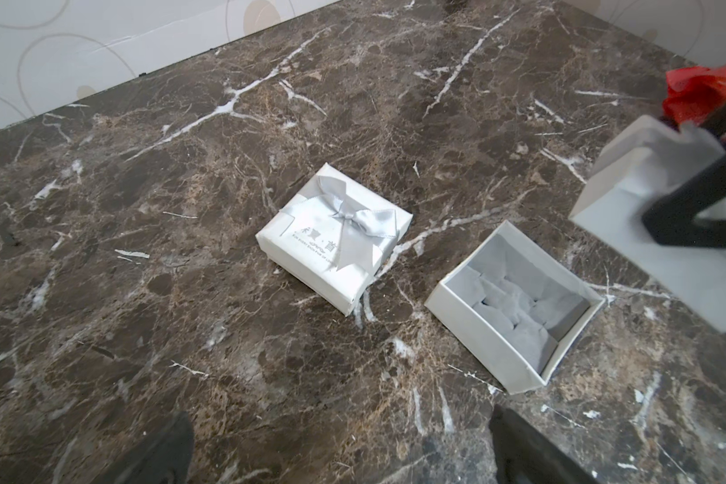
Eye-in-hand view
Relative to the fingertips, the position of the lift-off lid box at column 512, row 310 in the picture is higher.
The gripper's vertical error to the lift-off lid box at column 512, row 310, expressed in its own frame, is 0.022 metres down.
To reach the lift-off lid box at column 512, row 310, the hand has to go right.
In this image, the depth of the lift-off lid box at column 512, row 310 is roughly 0.181 metres.
